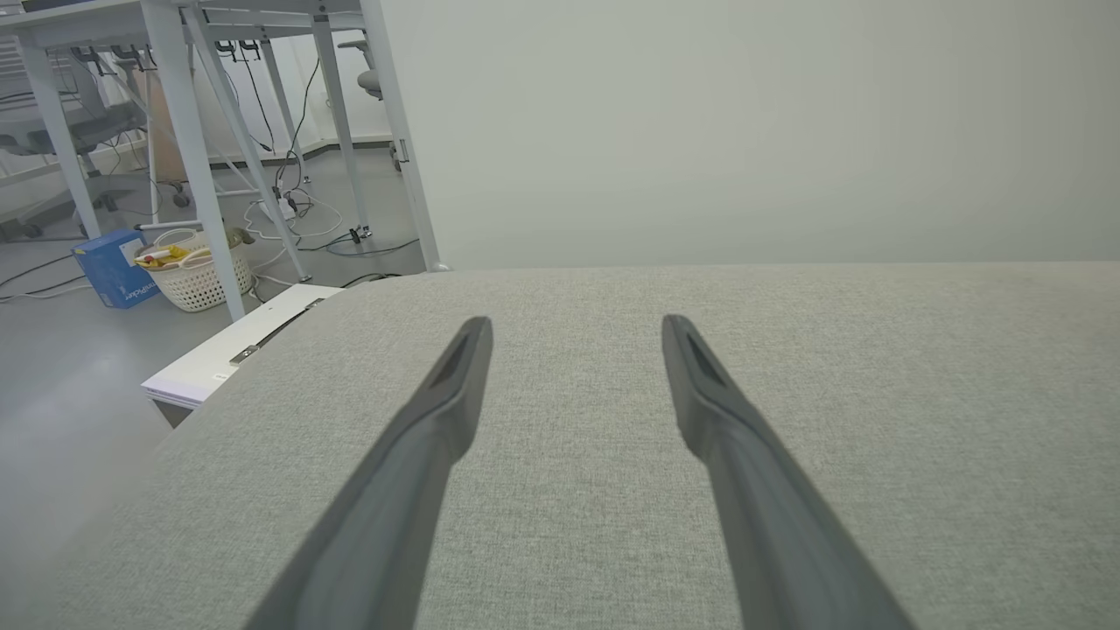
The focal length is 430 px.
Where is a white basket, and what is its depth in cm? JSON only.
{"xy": [188, 283], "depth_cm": 116.0}
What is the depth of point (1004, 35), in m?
0.472
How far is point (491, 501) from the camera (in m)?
0.225
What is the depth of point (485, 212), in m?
0.701
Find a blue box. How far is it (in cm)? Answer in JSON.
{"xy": [122, 281], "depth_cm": 125.6}
